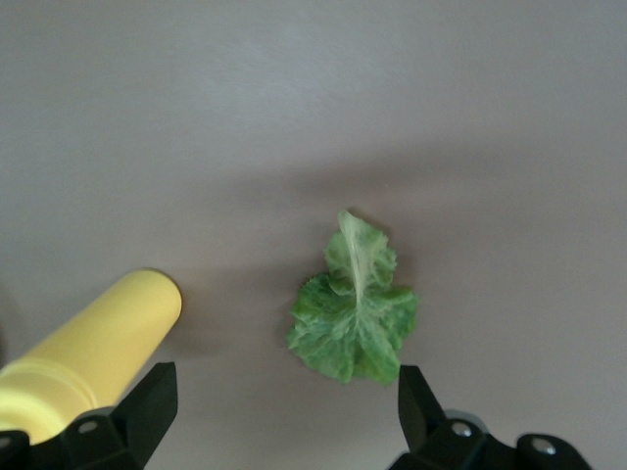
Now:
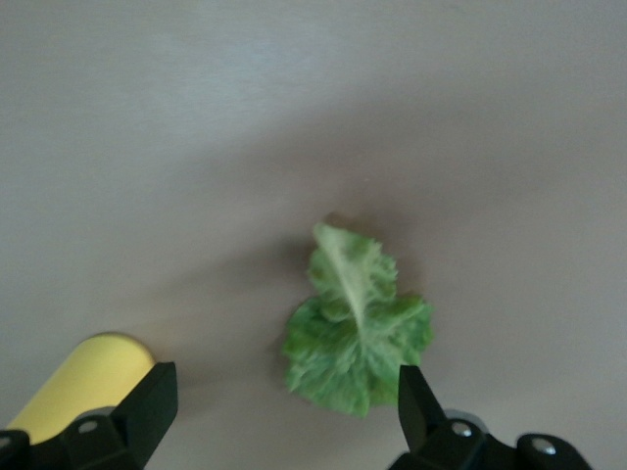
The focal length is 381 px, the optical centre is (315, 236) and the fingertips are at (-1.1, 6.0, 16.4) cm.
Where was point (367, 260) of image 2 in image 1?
[375, 249]
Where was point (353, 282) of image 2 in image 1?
[360, 264]
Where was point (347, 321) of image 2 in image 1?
[348, 296]
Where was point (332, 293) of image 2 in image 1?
[341, 271]
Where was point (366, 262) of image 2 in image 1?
[373, 250]
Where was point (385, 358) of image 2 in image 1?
[373, 335]
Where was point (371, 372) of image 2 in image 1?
[359, 345]
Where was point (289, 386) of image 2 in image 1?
[289, 344]
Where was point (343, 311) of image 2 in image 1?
[347, 288]
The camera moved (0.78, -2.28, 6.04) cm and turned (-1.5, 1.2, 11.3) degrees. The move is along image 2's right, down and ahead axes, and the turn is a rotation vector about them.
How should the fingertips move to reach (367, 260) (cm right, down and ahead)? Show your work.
In image 1: (375, 249)
Lens distortion: small
Corrected for the turn = (375, 249) rotated by (1.5, -1.2, -11.3) degrees = (367, 228)
Shift in y = 228 − 260 = -32 px
Pixels from centre = 228 − 236 = -8 px
Depth = (focal length × move down − pixels from centre × move ahead) / shift = (381 × (-2.28) − (-8) × 6.04) / (-32) = (-868.68 − (-48.32)) / (-32) = -820.36 / (-32) = 25.6 cm
Right of the camera = (x − centre x) × depth / focal length = (367 − 315) × 25.6 / 381 = 3.5 cm
Down from the camera = (y − centre y) × depth / focal length = (260 − 236) × 25.6 / 381 = 1.6 cm
From the fingertips = (right, down, depth) − fingertips = (3.5, 1.6, 25.6) − (-1.1, 6.0, 16.4) = (4.6, -4.4, 9.2) cm
If I closed now, would that point be between the fingertips? no
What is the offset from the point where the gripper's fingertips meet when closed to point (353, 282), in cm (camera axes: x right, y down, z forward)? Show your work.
In image 1: (360, 264)
Lens distortion: small
Corrected for the turn = (360, 264) rotated by (1.5, -1.2, -11.3) degrees = (356, 245)
Shift in y = 245 − 282 = -37 px
Pixels from centre = 245 − 236 = 9 px
Depth = (focal length × move down − pixels from centre × move ahead) / shift = (381 × (-2.28) − 9 × 6.04) / (-37) = (-868.68 − 54.36) / (-37) = -923.04 / (-37) = 24.9 cm
Right of the camera = (x − centre x) × depth / focal length = (353 − 315) × 24.9 / 381 = 2.5 cm
Down from the camera = (y − centre y) × depth / focal length = (282 − 236) × 24.9 / 381 = 3.0 cm
From the fingertips = (right, down, depth) − fingertips = (2.5, 3.0, 24.9) − (-1.1, 6.0, 16.4) = (3.6, -3.0, 8.5) cm
If I closed now, would that point be between the fingertips? no
